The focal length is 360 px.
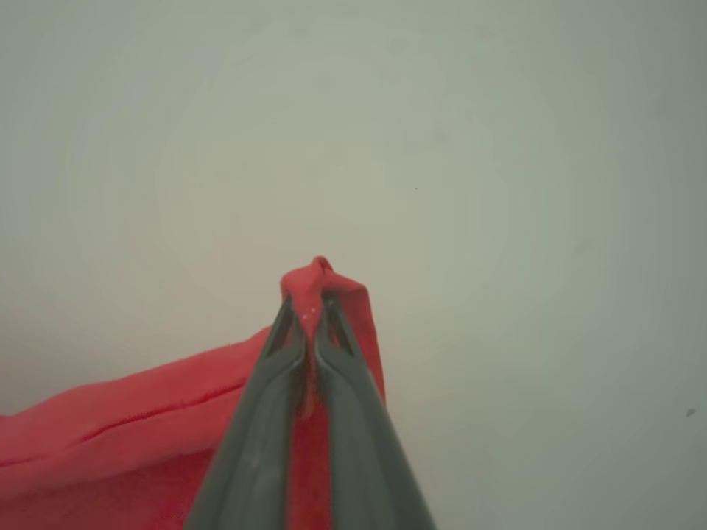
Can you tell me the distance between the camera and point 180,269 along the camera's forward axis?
32.6 cm

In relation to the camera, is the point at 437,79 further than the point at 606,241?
Yes

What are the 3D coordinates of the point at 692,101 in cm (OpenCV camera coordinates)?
(22.9, -11.1, 25.5)

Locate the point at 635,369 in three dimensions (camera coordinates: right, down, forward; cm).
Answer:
(17.6, 6.5, 22.7)

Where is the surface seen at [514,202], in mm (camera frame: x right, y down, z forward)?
(119, -46, 279)

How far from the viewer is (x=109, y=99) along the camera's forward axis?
0.301 meters

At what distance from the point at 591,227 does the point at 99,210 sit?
409mm

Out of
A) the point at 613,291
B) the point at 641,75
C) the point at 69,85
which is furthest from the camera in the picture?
the point at 69,85

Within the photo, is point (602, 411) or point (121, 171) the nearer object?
point (602, 411)

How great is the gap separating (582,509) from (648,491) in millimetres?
46

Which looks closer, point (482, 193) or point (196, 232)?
point (482, 193)

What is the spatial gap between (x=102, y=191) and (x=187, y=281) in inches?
4.51

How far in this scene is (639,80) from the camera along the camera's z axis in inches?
10.18

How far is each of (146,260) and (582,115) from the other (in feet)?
1.239

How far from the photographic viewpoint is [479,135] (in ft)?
0.927

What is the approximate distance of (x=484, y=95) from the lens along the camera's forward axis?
279mm

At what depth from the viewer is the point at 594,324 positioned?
0.229 meters

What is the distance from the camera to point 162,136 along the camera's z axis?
1.005 feet

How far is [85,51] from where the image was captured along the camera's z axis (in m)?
0.295

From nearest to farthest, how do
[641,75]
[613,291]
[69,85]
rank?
1. [613,291]
2. [641,75]
3. [69,85]

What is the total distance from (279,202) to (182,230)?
0.319ft

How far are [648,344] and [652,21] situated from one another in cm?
21.5

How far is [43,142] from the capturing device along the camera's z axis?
30.7cm
